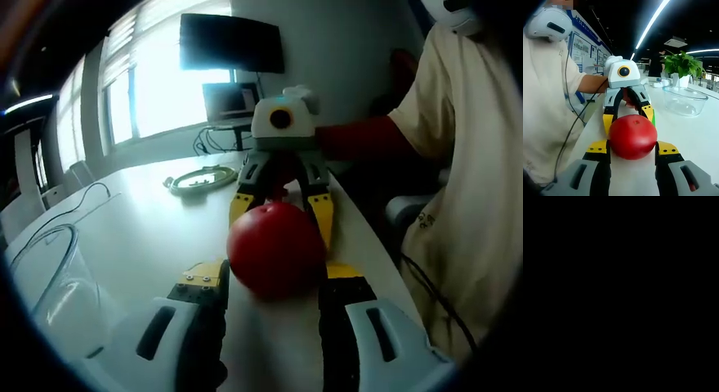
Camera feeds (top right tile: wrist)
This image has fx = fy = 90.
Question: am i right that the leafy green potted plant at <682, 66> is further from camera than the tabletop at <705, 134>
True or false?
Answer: True

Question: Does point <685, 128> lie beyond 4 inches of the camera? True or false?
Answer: True

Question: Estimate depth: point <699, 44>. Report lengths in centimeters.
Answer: That's 209.6 centimeters.

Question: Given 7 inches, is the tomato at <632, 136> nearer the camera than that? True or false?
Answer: True

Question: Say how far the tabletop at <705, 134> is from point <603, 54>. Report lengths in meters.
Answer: Straight line: 4.878 meters.

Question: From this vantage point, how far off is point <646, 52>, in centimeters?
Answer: Looks like 519.5 centimeters.

